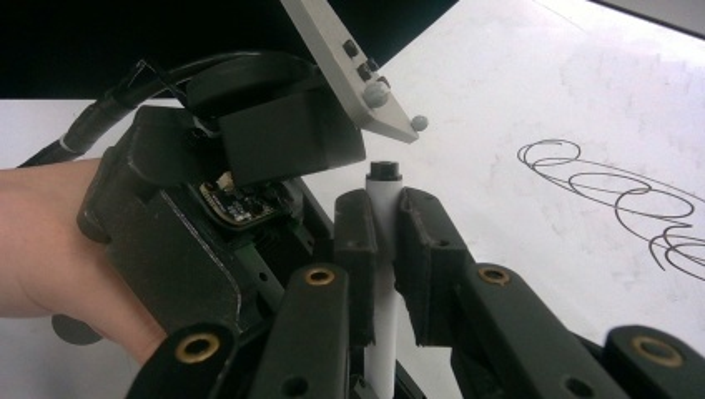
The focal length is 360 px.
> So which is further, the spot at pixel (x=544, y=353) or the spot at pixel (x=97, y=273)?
spot at pixel (x=97, y=273)
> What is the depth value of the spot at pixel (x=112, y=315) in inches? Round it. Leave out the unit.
4
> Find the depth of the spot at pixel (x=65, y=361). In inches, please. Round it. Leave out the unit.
8
